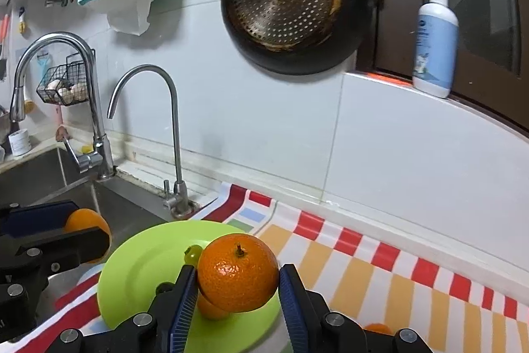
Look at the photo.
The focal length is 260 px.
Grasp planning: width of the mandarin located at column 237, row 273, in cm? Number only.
3.8

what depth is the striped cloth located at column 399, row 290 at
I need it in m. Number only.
0.288

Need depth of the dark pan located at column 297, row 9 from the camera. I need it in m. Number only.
0.243

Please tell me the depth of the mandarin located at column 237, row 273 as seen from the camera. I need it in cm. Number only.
10.8

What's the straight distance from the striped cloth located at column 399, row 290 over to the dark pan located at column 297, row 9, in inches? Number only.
15.5

